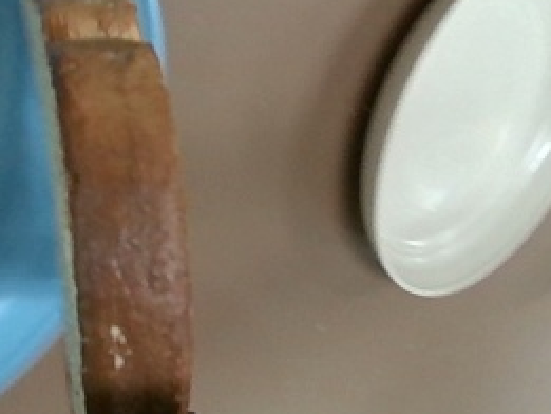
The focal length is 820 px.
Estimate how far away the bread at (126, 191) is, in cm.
13.4
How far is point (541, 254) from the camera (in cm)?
58.4
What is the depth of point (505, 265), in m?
0.55
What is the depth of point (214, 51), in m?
0.31
